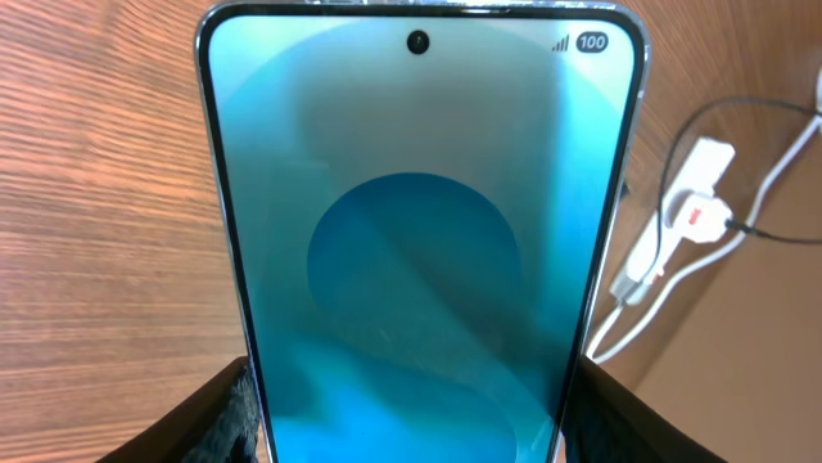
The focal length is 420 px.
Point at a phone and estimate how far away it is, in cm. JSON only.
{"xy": [420, 124], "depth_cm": 6.7}
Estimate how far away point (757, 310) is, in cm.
72.6
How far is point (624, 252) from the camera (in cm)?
47.7
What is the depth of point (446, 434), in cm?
9.5
